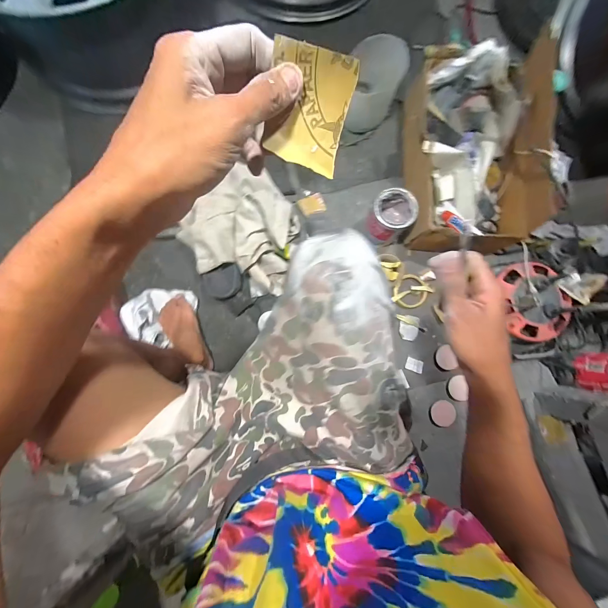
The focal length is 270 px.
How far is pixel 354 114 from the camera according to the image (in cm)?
78.6

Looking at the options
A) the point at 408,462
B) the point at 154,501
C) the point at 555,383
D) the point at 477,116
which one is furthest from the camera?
the point at 477,116

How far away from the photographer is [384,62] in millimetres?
706

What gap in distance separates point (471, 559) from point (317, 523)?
144 mm

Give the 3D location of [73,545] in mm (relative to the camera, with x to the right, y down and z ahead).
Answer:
(-523, 549, 620)

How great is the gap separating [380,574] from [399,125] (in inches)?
38.66

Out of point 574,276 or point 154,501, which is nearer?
point 154,501

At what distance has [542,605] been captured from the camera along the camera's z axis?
20.6 cm

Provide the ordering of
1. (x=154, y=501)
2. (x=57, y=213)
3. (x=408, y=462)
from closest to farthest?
(x=57, y=213)
(x=154, y=501)
(x=408, y=462)

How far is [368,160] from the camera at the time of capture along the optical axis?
0.811 meters

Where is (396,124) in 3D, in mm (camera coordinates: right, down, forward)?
(275, -538, 815)

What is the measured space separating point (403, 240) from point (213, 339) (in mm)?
591

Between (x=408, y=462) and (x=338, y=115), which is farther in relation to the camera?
(x=408, y=462)

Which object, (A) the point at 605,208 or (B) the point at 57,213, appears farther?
(A) the point at 605,208

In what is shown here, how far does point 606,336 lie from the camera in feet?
2.610

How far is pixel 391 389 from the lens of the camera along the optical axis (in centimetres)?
33.6

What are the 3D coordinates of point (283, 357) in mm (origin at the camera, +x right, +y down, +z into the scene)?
(-27, 71, 363)

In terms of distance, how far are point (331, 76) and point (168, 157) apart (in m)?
0.120

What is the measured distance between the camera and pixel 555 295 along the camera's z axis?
2.207 feet

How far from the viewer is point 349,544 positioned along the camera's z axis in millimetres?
270

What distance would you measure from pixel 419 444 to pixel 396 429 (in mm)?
494

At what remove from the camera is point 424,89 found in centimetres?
69.2
